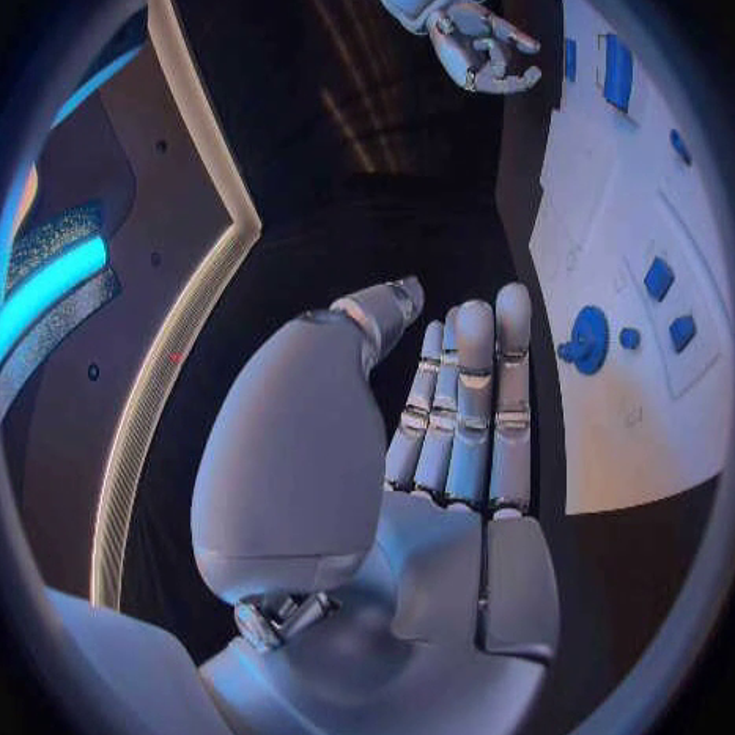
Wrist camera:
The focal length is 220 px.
Q: In this image, is the spot at <543, 488> over 0.2 m away from the camera? Write 1 for yes and 0 for no.
A: 1
Q: How far into the scene is the spot at <228, 235>, counting from the camera, in m?
A: Around 1.3 m.
Q: please estimate depth for the spot at <206, 274>
(in m)
A: Around 1.2 m.
Q: Estimate the distance that separates the spot at <235, 258> and the spot at <206, 235>. (in m)
A: Around 0.3 m.
